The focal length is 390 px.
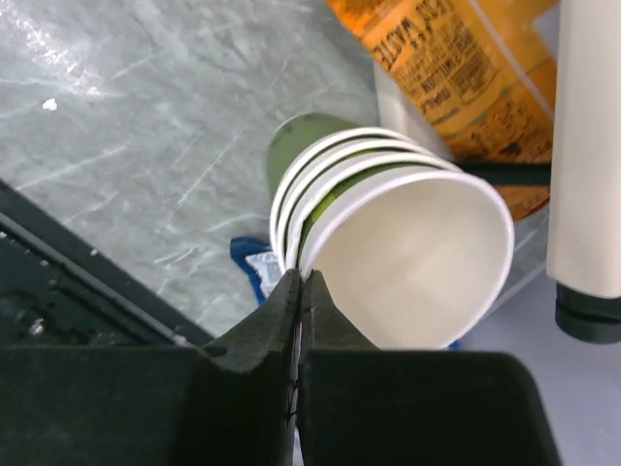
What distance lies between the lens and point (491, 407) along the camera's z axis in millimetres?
31

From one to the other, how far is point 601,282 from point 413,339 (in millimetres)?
75

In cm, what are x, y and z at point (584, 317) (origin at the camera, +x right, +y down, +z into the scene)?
(10.8, 3.3, 15.1)

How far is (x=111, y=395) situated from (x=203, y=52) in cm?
31.0

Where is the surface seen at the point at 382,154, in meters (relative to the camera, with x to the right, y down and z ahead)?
(0.027, -0.029, 0.146)

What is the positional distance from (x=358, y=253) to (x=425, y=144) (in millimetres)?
185

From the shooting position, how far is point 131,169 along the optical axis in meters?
0.319

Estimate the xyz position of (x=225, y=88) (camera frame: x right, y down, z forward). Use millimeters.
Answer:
(-66, -113, 308)

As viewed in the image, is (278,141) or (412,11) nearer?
(412,11)

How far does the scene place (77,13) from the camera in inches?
10.84

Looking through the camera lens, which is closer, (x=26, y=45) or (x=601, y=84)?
(x=601, y=84)

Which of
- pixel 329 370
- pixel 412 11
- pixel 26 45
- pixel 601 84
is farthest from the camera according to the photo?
pixel 26 45

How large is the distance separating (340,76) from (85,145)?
20.9cm

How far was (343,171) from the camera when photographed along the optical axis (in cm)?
14.1

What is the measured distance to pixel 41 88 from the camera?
0.289 meters

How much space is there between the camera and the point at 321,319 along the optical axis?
0.095 metres

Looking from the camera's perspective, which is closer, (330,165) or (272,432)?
(272,432)

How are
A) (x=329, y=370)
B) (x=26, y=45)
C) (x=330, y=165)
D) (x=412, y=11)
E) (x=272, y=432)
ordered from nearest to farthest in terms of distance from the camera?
(x=329, y=370), (x=272, y=432), (x=330, y=165), (x=412, y=11), (x=26, y=45)

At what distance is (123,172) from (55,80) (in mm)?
79

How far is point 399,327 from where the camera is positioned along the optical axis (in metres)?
0.176

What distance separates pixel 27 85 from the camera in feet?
0.941

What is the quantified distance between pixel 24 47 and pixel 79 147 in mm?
74

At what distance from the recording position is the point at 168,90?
0.302 metres
